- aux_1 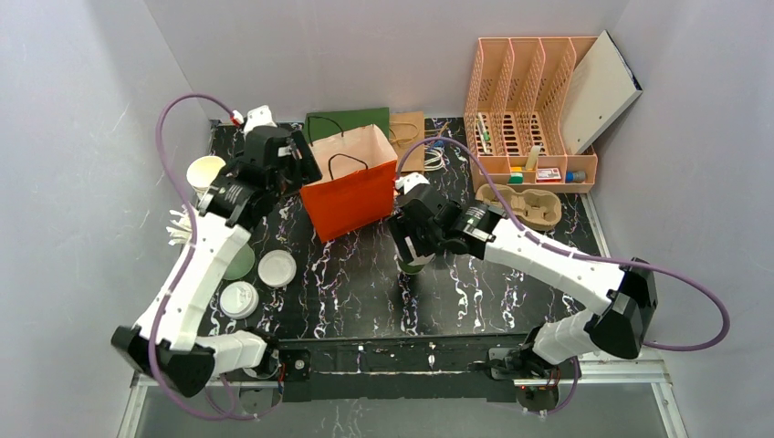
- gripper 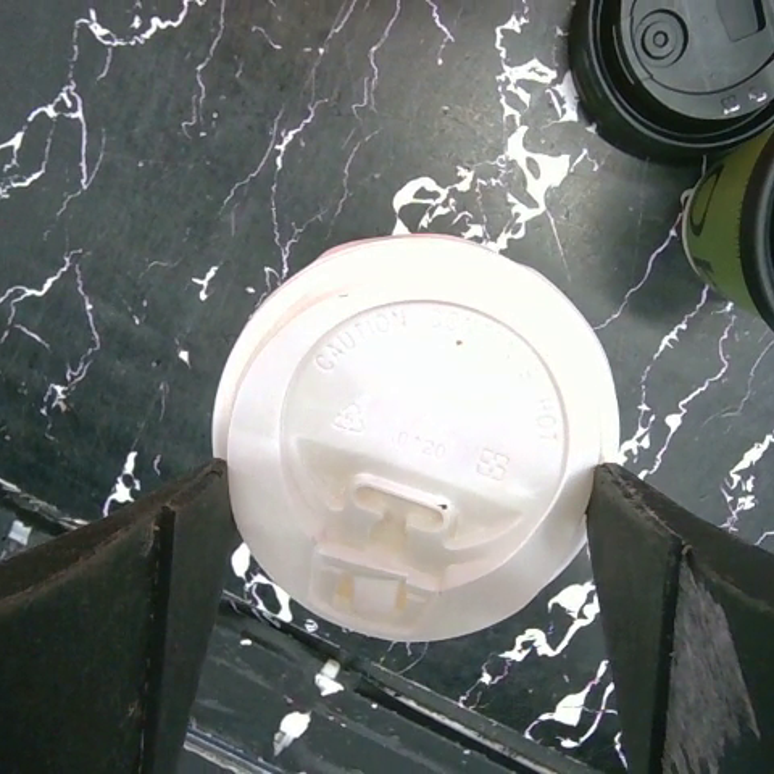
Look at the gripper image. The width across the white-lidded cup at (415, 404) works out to 79 millimeters.
